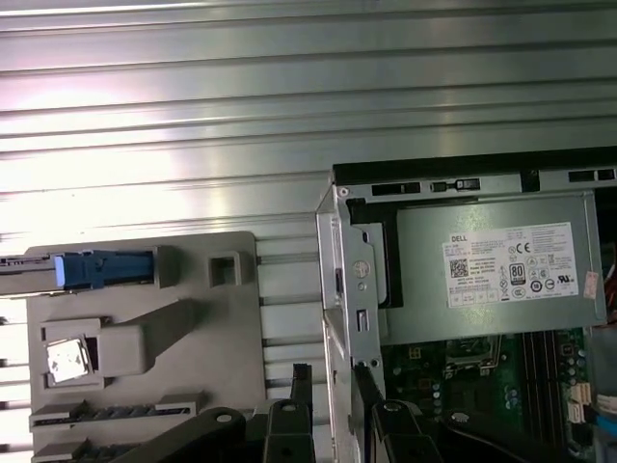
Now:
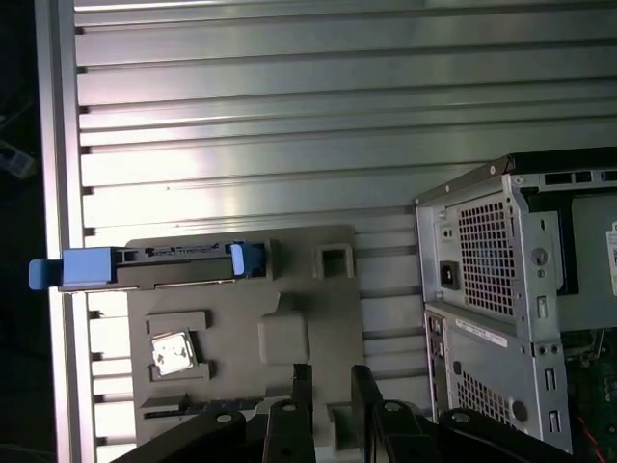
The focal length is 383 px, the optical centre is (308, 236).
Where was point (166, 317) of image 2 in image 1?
[61, 324]
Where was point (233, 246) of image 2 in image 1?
[57, 258]
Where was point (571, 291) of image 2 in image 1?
[394, 305]
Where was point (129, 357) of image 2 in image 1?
[28, 364]
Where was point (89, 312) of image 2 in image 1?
out of view
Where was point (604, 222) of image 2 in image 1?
[441, 233]
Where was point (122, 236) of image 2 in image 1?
[26, 243]
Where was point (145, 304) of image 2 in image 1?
[44, 310]
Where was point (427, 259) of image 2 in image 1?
[327, 266]
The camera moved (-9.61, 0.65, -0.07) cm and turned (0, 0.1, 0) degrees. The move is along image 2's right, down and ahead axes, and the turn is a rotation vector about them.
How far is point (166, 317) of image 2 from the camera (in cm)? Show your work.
Same point in image 1: (61, 324)
Lens distortion: small
Without the rotation = (61, 324) rotated by (0, -0.1, 0) degrees = (60, 324)
Shift in x = 60 - 166 = -106 px
Pixels from centre = 60 - 308 = -248 px
Depth = (focal length * move right - pixels from centre * move ahead) / shift = (383 * (-9.61) - (-248) * (-0.07)) / (-106) = (-3680.63 - 17.36) / (-106) = -3697.99 / (-106) = 34.9 cm
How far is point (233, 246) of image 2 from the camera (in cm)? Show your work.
Same point in image 1: (57, 258)
Lens distortion: small
Without the rotation = (57, 258) rotated by (0, -0.1, 0) degrees = (56, 258)
Shift in x = 56 - 233 = -177 px
Pixels from centre = 56 - 308 = -252 px
Depth = (focal length * move right - pixels from centre * move ahead) / shift = (383 * (-9.61) - (-252) * (-0.07)) / (-177) = (-3680.63 - 17.64) / (-177) = -3698.27 / (-177) = 20.9 cm
